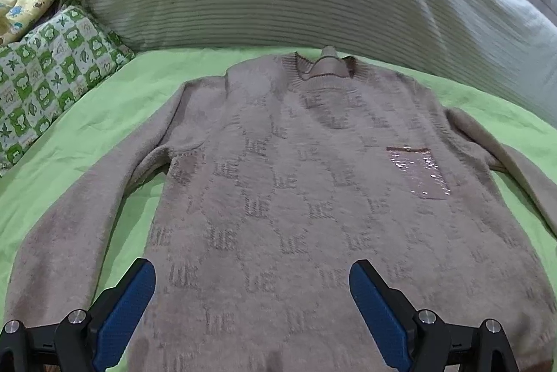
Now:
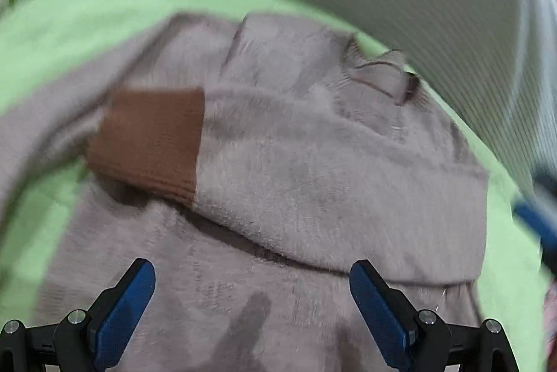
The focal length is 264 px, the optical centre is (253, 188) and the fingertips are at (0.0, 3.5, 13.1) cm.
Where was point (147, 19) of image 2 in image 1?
[168, 92]
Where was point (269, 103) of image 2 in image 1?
[259, 114]
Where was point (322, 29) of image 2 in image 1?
[275, 58]
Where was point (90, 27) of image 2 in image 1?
[133, 110]
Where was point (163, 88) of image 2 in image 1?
[194, 122]
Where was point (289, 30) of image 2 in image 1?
[255, 67]
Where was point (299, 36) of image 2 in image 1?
[262, 68]
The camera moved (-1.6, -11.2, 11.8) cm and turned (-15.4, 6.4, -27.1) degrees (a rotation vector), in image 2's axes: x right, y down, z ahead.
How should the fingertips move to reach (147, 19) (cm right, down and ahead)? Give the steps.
Match in image 1: (168, 92)
Lens distortion: too large to triangulate
Depth ~ 18.0 cm
Right of the camera ~ -9.1 cm
Down from the camera ~ -14.6 cm
Offset = (right, down, depth) - fingertips = (-9.1, -14.6, 18.0) - (0.0, 3.5, 13.1) = (-9.1, -18.1, 4.9) cm
Between the fingers? no
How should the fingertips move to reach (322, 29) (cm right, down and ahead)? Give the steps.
Match in image 1: (275, 58)
Lens distortion: too large to triangulate
Depth ~ 21.2 cm
Right of the camera ~ 6.7 cm
Down from the camera ~ -15.1 cm
Offset = (right, down, depth) - fingertips = (6.7, -15.1, 21.2) - (0.0, 3.5, 13.1) = (6.7, -18.6, 8.1) cm
Between the fingers? no
